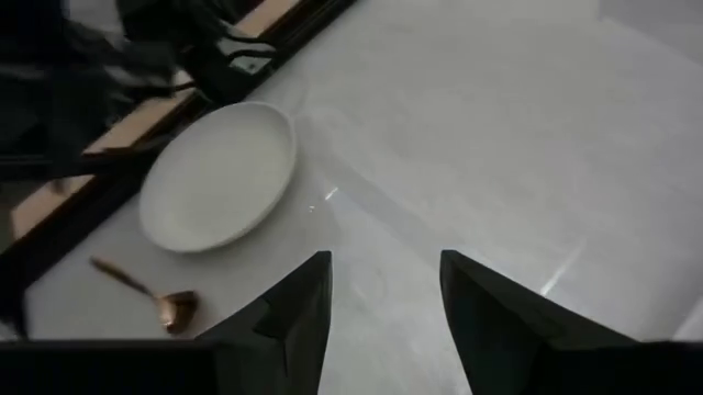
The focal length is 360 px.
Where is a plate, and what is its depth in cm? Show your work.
Position in the image: (221, 173)
Endpoints: (154, 243), (283, 114)
Apparent size = sqrt((283 - 154)^2 + (243 - 114)^2) = 182 px
True size: about 19.2 cm
Depth = focal length * true size / apparent size = 360 * 19.2 / 182 = 38.0 cm
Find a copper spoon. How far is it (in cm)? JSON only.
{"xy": [177, 305], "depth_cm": 32.3}
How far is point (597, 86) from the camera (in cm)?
32.0
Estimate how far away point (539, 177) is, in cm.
29.4
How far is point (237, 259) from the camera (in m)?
0.348
